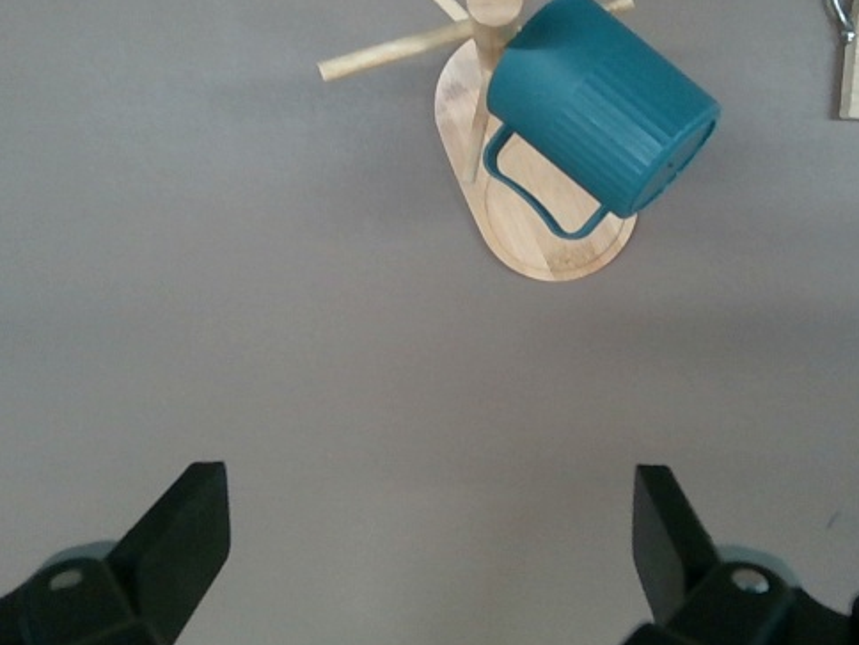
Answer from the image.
10cm forward along the gripper axis — would that still leave it short of the handle at (494, 166)?
[1] Yes
[2] No
1
How much left-right adjustment before the fingers are lined up with the handle at (494, 166)?
[1] 2.2cm left
[2] 2.2cm right
2
